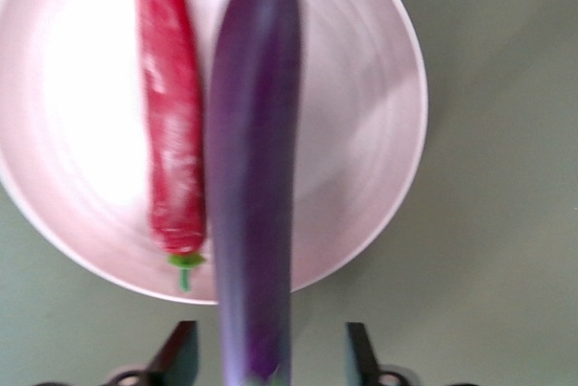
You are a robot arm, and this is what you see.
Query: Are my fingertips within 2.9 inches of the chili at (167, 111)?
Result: No
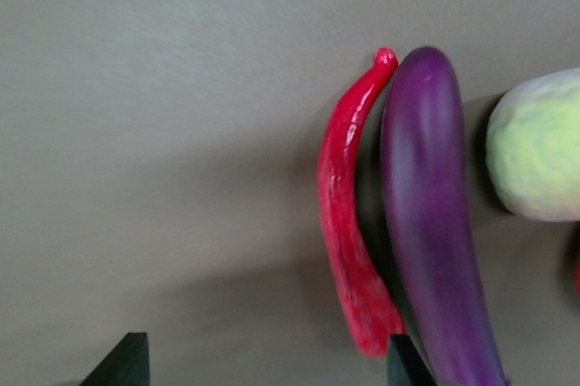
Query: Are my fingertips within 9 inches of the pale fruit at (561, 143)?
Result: Yes
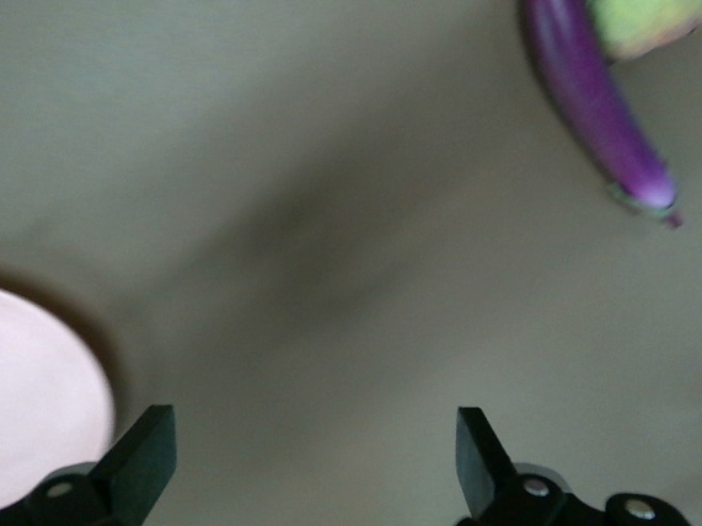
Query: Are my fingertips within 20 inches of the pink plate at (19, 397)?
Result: Yes
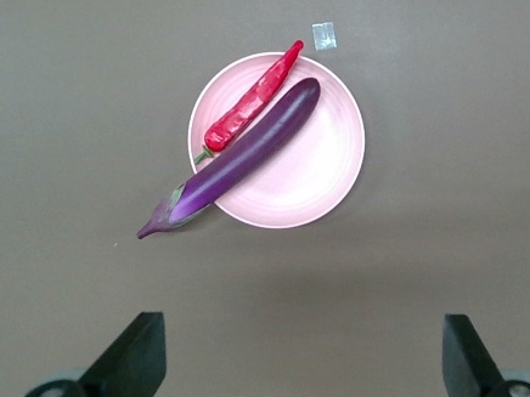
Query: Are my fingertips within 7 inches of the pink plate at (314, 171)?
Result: No
